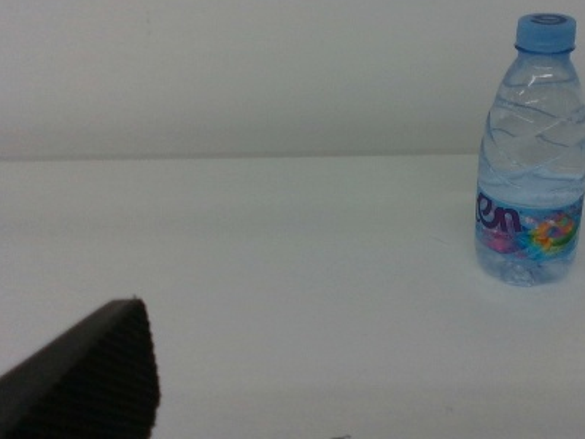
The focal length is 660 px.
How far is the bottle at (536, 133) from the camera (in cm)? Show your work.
True span ≈ 16.2 cm
Edge pixels: (521, 284), (548, 14)
Span in the image = √((548 - 521)² + (284 - 14)²) = 271 px
Distance = focal length × true span / span in the image = 660 × 16.2 / 271 = 39.5 cm
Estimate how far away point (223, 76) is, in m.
0.630
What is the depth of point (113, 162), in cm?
61.1
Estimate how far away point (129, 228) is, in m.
0.507
